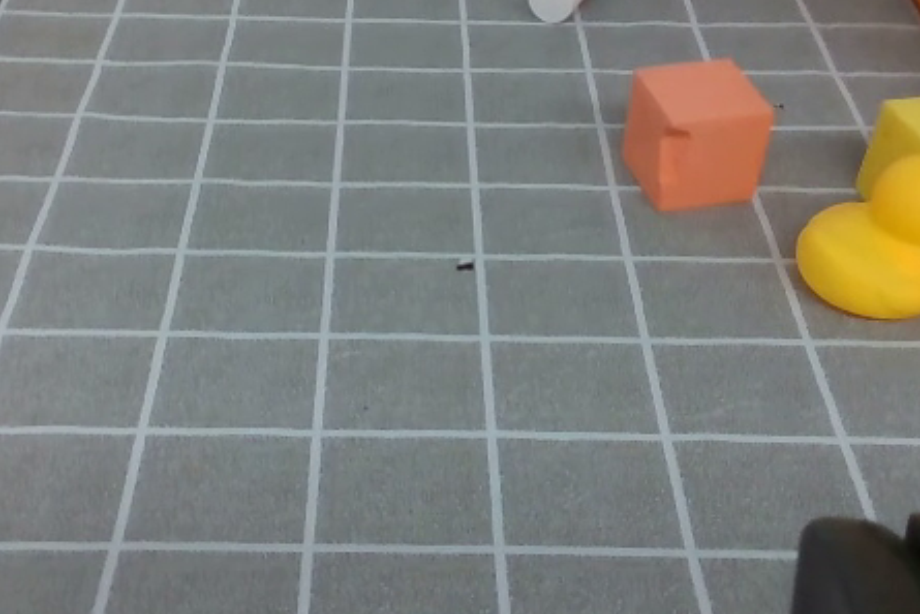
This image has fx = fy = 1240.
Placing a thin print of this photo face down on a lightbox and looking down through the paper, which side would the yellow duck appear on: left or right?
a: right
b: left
b
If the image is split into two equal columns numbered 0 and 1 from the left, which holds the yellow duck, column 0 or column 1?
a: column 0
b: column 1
b
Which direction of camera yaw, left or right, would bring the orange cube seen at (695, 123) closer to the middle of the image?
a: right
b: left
a
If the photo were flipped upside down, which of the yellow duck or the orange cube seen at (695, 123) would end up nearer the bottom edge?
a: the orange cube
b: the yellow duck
a
